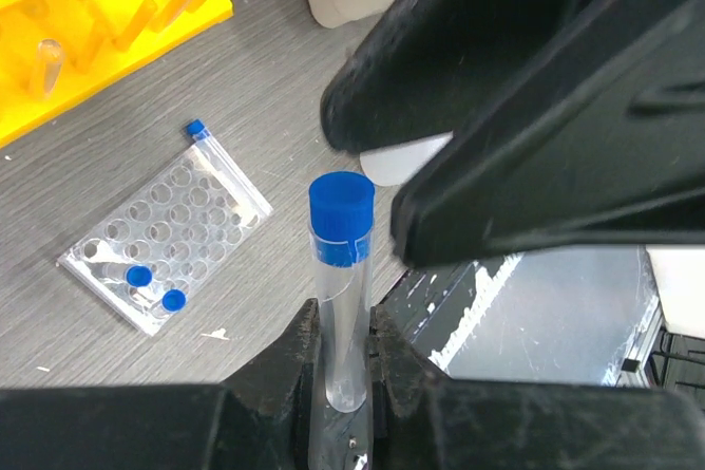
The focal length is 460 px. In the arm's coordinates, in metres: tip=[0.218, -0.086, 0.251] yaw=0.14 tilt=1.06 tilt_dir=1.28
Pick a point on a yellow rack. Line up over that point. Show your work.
Yellow rack: pixel (6, 58)
Spot straight below the gripper: (159, 291)
Gap right in the image ≈ -0.095 m
Gap up in the image ≈ 0.144 m
Image right, in the arm's axes = (cos(yaw), sin(yaw)) = (cos(0.14), sin(0.14)) = (0.990, 0.140)
Image up, in the arm's axes = (-sin(yaw), cos(yaw)) = (-0.140, 0.990)
Move = gap right * image right + gap up * image up = -0.095 * (0.990, 0.140) + 0.144 * (-0.140, 0.990) = (-0.114, 0.129) m
Target = tip + move = (0.218, -0.086) + (-0.114, 0.129) = (0.104, 0.043) m
Length of the move = sqrt((-0.114)^2 + 0.129^2) = 0.172 m
Lined up before the move (within 0.02 m)? 0.172 >= 0.02, so no
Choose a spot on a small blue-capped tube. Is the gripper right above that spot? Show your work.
Small blue-capped tube: pixel (342, 190)
Spot straight below the gripper: (159, 291)
Gap right in the image ≈ -0.038 m, ignoring height (the point only appears right of the landing spot because of the viewpoint)
Gap up in the image ≈ 0.028 m
Image right, in the arm's axes = (cos(yaw), sin(yaw)) = (cos(0.14), sin(0.14)) = (0.990, 0.140)
Image up, in the arm's axes = (-sin(yaw), cos(yaw)) = (-0.140, 0.990)
Move = gap right * image right + gap up * image up = -0.038 * (0.990, 0.140) + 0.028 * (-0.140, 0.990) = (-0.042, 0.022) m
Target = tip + move = (0.218, -0.086) + (-0.042, 0.022) = (0.176, -0.064) m
Length of the move = sqrt((-0.042)^2 + 0.022^2) = 0.047 m
Lined up (within 0.02 m)? 0.047 >= 0.02, so no
